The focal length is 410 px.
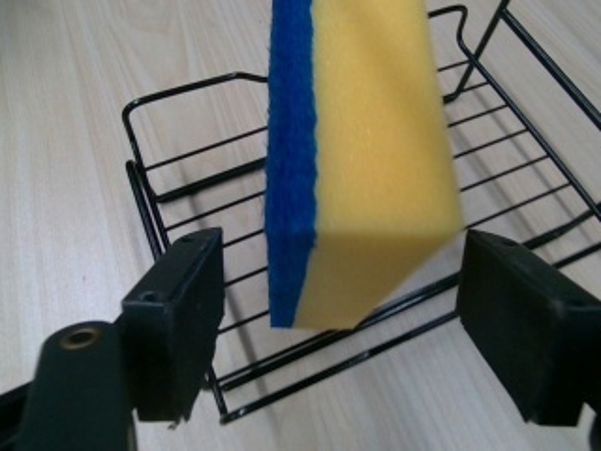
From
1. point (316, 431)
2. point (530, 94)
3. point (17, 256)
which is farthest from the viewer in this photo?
point (530, 94)

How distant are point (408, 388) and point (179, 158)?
17.6 cm

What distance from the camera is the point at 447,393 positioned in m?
0.19

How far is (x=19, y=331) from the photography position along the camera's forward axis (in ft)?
0.66

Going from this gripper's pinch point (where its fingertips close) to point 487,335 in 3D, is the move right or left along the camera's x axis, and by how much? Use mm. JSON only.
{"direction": "right", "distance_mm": 32}

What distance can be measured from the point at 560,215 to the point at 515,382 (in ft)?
0.63

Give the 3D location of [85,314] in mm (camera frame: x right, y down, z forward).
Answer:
(-109, 45, 206)

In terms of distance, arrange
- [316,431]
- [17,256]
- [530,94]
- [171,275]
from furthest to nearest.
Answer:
1. [530,94]
2. [17,256]
3. [316,431]
4. [171,275]

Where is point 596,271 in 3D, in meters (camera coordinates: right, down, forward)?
(0.160, 0.025, 0.219)

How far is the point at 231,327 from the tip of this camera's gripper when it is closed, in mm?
110

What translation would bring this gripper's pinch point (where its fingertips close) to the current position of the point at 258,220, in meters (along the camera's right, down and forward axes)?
(-0.033, -0.009, 0.115)

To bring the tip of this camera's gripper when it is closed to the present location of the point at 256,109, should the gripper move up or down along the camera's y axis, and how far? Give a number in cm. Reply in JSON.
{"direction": "up", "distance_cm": 8.0}

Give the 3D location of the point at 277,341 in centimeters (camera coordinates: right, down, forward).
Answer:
(-1.2, 5.7, 20.2)

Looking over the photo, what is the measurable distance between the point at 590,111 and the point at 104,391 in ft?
0.72

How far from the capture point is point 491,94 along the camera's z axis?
0.27 metres

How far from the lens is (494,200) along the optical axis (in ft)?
0.78

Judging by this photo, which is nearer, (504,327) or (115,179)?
(504,327)

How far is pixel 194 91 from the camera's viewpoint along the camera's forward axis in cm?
26.6

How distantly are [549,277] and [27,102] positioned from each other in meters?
0.30

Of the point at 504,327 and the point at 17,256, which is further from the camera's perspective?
the point at 17,256

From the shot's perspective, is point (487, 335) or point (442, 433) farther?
point (442, 433)

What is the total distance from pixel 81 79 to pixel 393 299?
24.4cm

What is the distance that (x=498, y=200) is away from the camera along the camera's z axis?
0.24 m

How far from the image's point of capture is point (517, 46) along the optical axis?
291mm

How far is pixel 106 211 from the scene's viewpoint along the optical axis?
0.755 feet

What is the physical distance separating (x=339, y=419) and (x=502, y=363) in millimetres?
124

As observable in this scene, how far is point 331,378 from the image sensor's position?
0.19 meters
